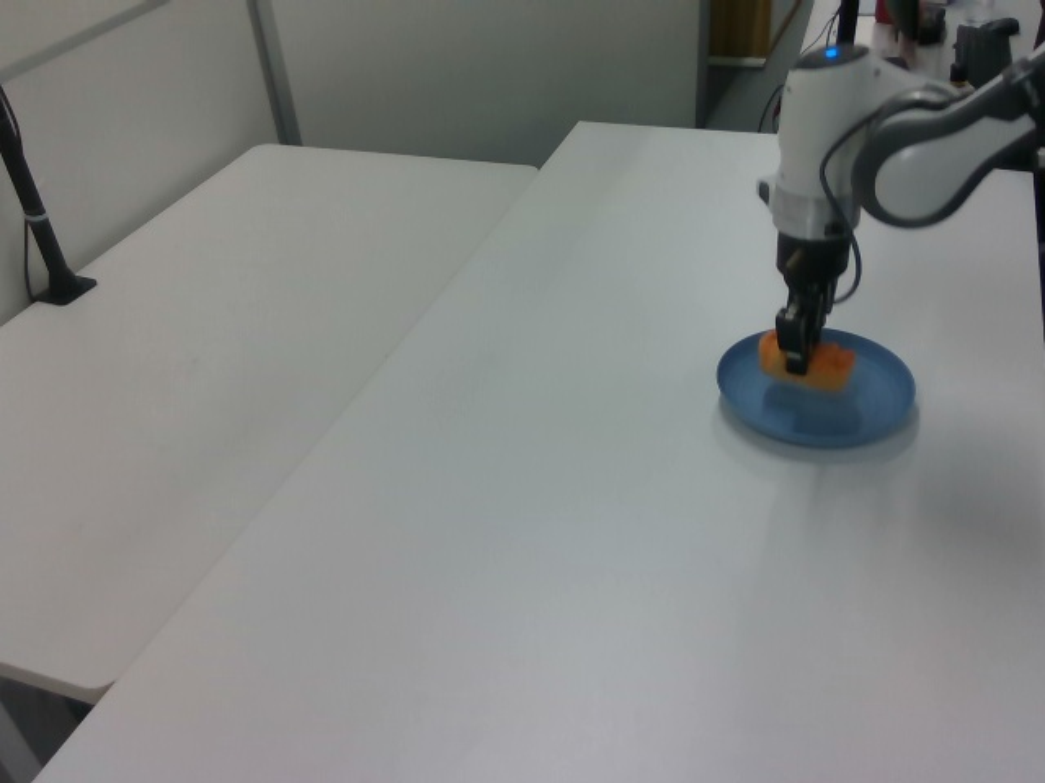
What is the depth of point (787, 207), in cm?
101.7
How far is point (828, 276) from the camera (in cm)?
105.0
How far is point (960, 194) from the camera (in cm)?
87.2
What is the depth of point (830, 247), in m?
1.03
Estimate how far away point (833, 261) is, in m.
1.04
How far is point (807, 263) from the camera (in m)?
1.04
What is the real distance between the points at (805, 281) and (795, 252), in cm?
3.4
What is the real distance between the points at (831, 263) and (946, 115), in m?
0.22
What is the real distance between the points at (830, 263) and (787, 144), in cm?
13.8
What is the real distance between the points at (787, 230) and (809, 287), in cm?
7.1
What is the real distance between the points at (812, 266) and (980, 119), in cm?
24.3
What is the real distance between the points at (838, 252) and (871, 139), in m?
0.16
